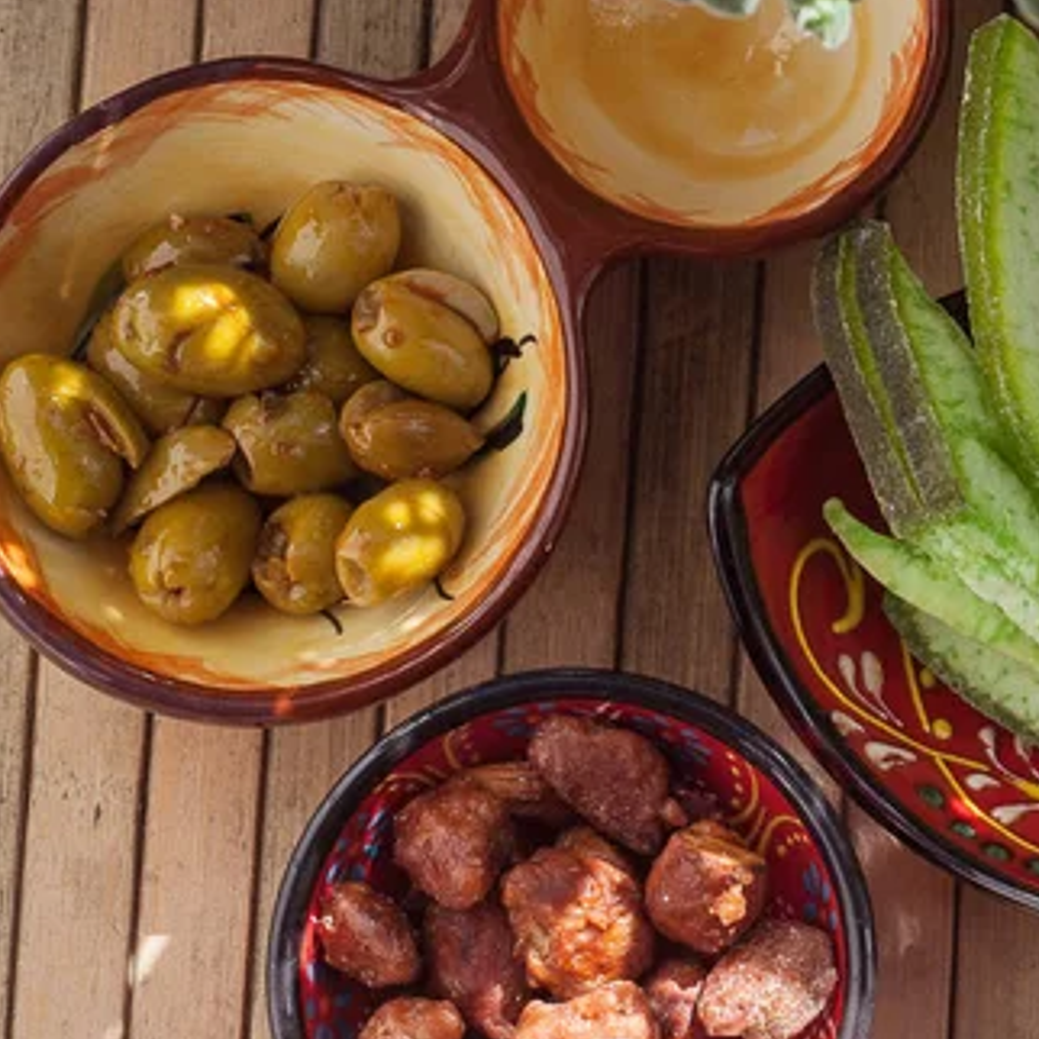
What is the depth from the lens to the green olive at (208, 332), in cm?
60.3
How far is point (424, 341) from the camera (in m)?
0.605
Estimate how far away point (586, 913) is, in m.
0.614
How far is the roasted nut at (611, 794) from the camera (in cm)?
61.7
